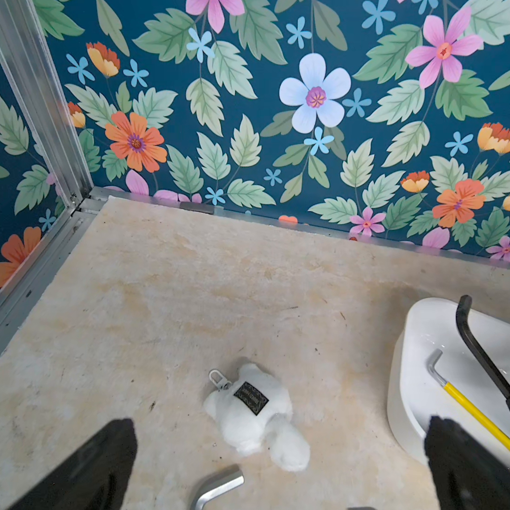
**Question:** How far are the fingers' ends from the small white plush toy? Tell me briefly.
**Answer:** About 20.3 centimetres from the small white plush toy.

